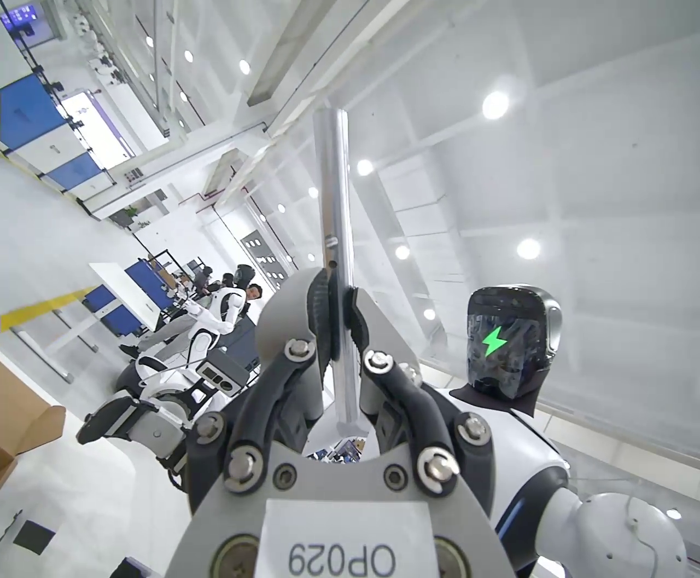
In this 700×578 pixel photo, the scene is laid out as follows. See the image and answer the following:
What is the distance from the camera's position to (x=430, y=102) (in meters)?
2.856

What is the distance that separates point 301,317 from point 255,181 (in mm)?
7676

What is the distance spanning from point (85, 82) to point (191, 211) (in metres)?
3.005

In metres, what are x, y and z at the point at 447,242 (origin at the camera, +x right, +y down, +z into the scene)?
(1.533, -0.763, 3.746)

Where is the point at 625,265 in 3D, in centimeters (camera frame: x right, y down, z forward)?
(276.0, -29.3, 234.4)

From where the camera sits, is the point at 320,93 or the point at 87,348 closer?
the point at 87,348

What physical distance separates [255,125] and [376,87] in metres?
2.925

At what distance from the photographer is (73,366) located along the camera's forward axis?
5.874 feet

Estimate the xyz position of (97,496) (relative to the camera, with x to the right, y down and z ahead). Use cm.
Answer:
(-44.0, 36.2, 42.6)

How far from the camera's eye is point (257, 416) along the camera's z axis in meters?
0.070

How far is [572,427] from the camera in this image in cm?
365.3

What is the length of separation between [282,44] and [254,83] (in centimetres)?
95.3

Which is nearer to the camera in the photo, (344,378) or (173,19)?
(344,378)

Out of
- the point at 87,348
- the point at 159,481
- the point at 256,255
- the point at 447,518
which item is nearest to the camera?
the point at 447,518

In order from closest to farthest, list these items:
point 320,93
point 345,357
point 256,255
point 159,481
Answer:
point 345,357 < point 159,481 < point 320,93 < point 256,255

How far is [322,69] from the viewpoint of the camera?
3325mm

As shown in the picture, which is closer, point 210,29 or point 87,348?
point 87,348

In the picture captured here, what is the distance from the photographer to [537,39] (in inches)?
73.90

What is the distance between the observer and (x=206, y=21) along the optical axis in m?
3.917

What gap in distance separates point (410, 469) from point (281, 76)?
5577 millimetres

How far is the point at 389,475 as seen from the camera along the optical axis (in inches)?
2.39

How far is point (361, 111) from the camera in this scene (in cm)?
355.3

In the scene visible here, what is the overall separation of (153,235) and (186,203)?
1061 mm
